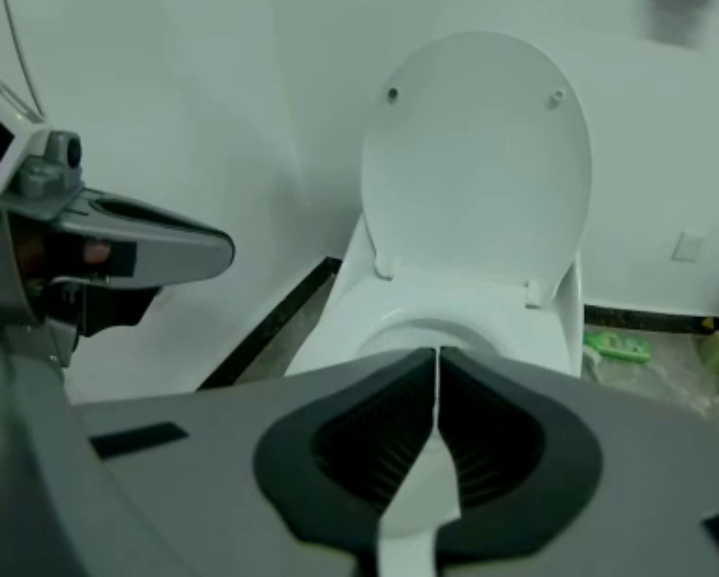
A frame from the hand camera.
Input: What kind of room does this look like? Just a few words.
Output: A bathroom
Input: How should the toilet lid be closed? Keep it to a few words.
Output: Lower it gently, without slamming
Input: Which is closer to where the photo was taken from, pixel (616, 73) or pixel (285, 285)?
Output: Going with pixel (616, 73).
Input: Let me know the depth of pixel (300, 120). [millimetres]
Output: Its depth is about 867 mm.
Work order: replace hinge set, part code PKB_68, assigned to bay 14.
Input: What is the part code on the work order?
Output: The part code is PKB_68.
Input: Compare the depth of the lid at pixel (474, 171) and pixel (238, 19); which is closer to the camera?
Output: Pretty sure it's the lid at pixel (474, 171).
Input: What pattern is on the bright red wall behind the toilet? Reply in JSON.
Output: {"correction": "The wall behind the toilet is not red; it is a plain pale colour with a slight green tint.", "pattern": null}
Input: From the lid at pixel (474, 171), how far is pixel (418, 261)? [millimetres]
Output: The distance is about 189 mm.
